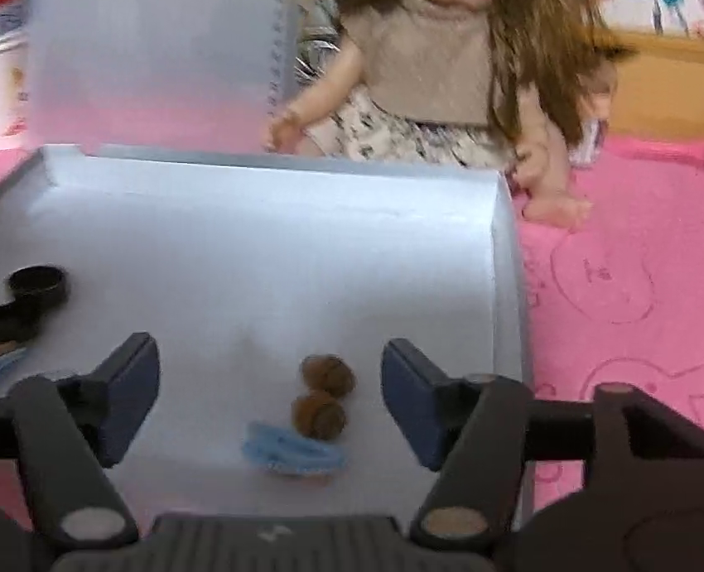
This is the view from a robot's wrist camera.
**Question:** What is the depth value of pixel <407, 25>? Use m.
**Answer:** about 0.353 meters

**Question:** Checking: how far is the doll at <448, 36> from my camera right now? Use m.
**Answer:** about 0.348 meters

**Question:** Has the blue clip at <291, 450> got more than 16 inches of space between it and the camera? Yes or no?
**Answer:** no

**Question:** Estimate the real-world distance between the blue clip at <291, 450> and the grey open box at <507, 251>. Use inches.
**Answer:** about 5.6 inches

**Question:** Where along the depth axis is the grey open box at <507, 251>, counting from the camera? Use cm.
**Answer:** about 29.3 centimeters

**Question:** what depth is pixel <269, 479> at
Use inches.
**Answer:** about 8.8 inches

